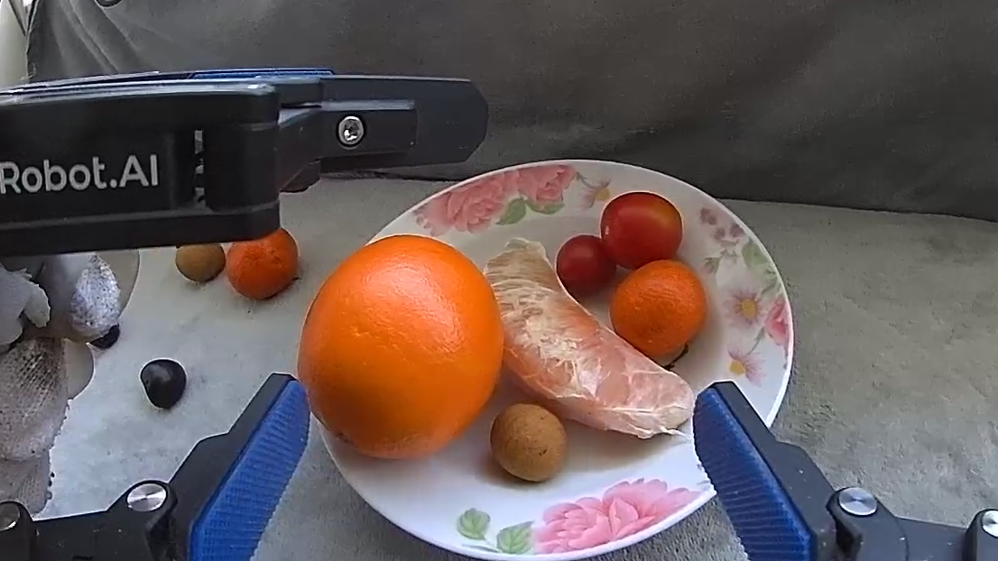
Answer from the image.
Physically, between the small tan fruit at [526, 437] and the large orange at [401, 352], the wider object is the large orange.
Since the flowered plate at [621, 491] won't move, the large orange at [401, 352] must go to the right in the image to meet it.
Considering only the image's vertical axis, the way the small tan fruit at [526, 437] lies from the large orange at [401, 352] is down.
